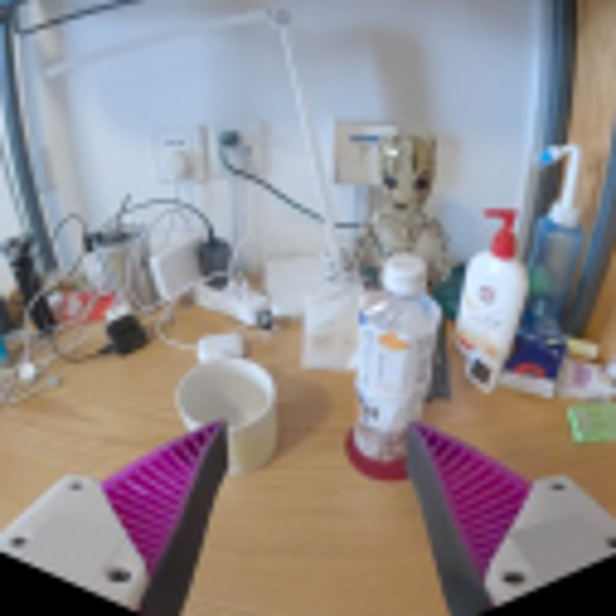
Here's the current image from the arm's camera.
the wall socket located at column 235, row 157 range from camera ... 0.579 m.
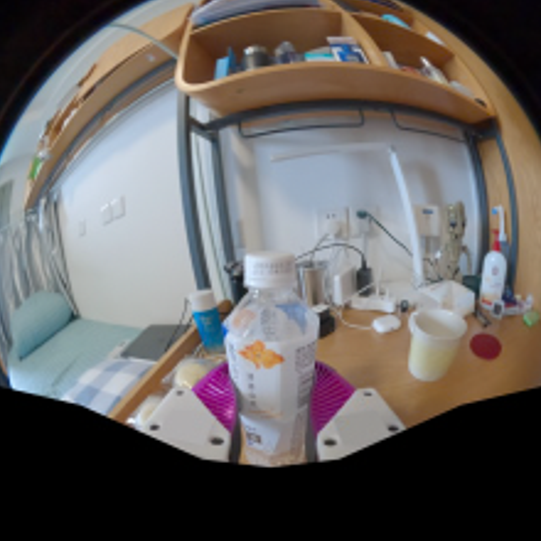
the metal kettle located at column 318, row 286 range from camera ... 0.451 m.
